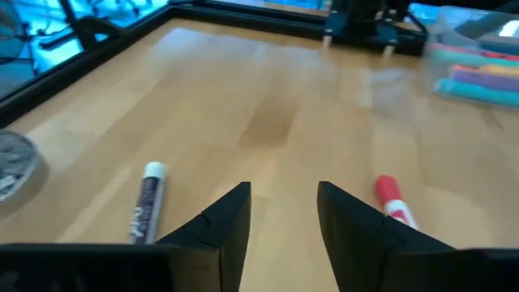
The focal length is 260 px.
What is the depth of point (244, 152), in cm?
29.6
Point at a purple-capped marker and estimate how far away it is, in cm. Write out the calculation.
Position in the image: (149, 202)
Edge pixels: (137, 201), (161, 205)
Size in the image = √((161 - 137)² + (205 - 201)²) = 24 px
Real size ≈ 2.0 cm
Distance = focal length · real size / size in the image = 260 · 2.0 / 24 = 21.7 cm
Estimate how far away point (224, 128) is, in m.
0.33
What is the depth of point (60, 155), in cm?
27.7
